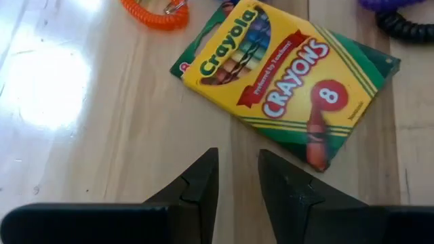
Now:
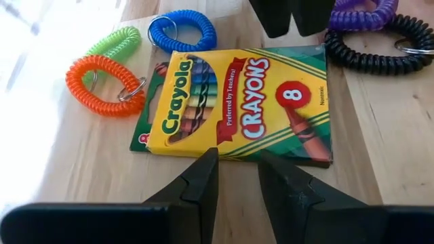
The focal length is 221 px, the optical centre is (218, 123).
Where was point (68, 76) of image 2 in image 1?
out of view
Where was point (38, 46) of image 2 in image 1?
out of view
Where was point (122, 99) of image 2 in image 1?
[168, 12]
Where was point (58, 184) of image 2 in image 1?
[109, 84]
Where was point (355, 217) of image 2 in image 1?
on the gripper
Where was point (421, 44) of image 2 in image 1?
out of view
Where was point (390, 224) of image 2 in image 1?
on the gripper
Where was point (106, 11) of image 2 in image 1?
out of view
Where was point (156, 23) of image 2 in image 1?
out of view
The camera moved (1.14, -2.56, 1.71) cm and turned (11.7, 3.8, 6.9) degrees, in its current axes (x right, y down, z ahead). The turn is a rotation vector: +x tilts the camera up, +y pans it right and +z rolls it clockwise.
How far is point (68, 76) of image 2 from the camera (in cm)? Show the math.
Match in image 1: out of view, so can't triangulate
Depth by eye ≈ 16.0 cm
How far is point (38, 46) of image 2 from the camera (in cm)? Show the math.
Match in image 1: out of view, so can't triangulate
Depth by eye ≈ 21.3 cm
